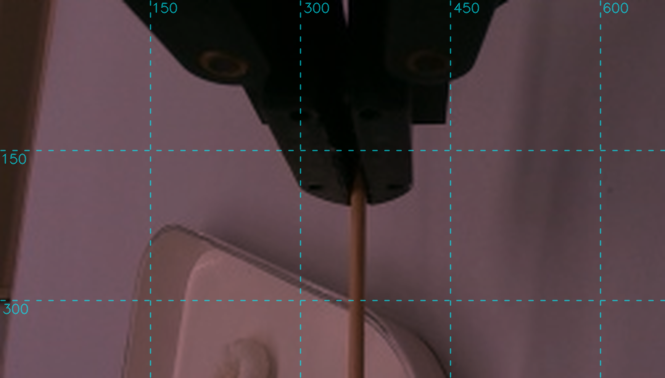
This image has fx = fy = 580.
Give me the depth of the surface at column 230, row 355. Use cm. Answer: 18.7
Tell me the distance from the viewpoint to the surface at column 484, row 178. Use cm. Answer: 13.3
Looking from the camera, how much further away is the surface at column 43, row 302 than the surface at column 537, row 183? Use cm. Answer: 25.4
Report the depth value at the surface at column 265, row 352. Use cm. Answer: 18.6
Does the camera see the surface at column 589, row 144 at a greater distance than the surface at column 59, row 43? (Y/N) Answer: N.
